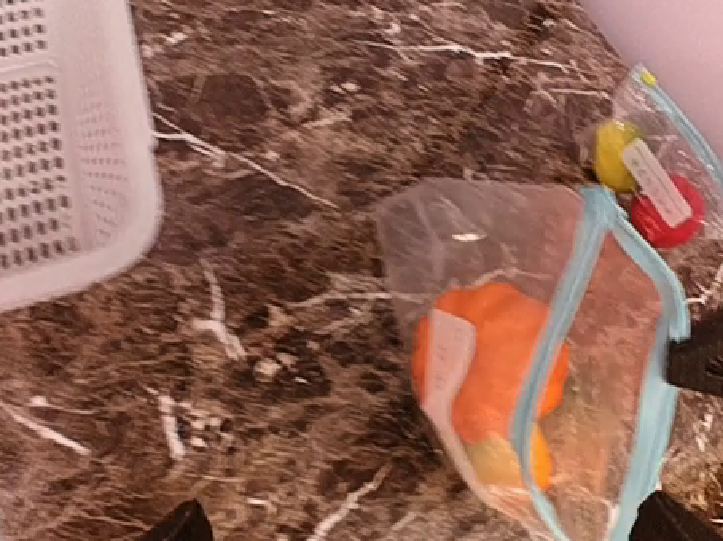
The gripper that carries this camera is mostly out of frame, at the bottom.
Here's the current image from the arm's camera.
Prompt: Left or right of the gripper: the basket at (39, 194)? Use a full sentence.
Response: The side of the gripper that the basket at (39, 194) is on is the left.

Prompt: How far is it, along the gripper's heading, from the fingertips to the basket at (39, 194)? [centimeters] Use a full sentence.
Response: Depth-wise, along the approach, the basket at (39, 194) lies in front of the fingers by 22.2 cm.

